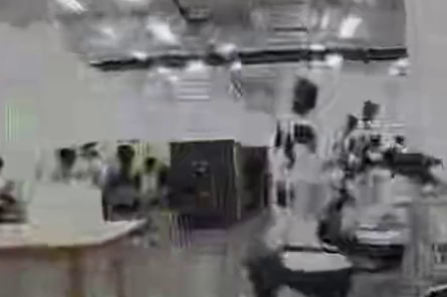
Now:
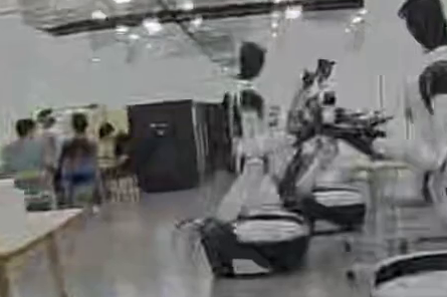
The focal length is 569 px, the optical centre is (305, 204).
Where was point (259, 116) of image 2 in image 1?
[311, 151]
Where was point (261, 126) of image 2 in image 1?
[312, 161]
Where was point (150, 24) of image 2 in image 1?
[194, 65]
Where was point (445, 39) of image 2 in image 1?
out of view
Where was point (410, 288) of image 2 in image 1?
out of view
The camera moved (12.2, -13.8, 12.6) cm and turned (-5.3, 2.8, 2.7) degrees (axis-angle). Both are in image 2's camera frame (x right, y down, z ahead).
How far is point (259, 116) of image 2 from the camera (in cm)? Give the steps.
Same point in image 1: (311, 151)
Lens distortion: small
Corrected for the turn = (311, 151) rotated by (5.3, -2.8, -2.7) degrees = (279, 98)
Parallax in x = 279 − 259 = 20 px
Pixels from centre = 279 − 305 = -26 px
Depth = (focal length × move right − pixels from centre × move ahead) ÷ parallax = (569 × 12.2 − (-26) × 12.6) ÷ 20 = (6941.8 − (-327.6)) ÷ 20 = 7269.4 ÷ 20 = 363.5 cm
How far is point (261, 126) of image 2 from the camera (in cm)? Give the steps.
Same point in image 1: (312, 161)
Lens distortion: small
Corrected for the turn = (312, 161) rotated by (5.3, -2.8, -2.7) degrees = (281, 108)
Parallax in x = 281 − 261 = 20 px
Pixels from centre = 281 − 305 = -24 px
Depth = (focal length × move right − pixels from centre × move ahead) ÷ parallax = (569 × 12.2 − (-24) × 12.6) ÷ 20 = (6941.8 − (-302.4)) ÷ 20 = 7244.2 ÷ 20 = 362.2 cm
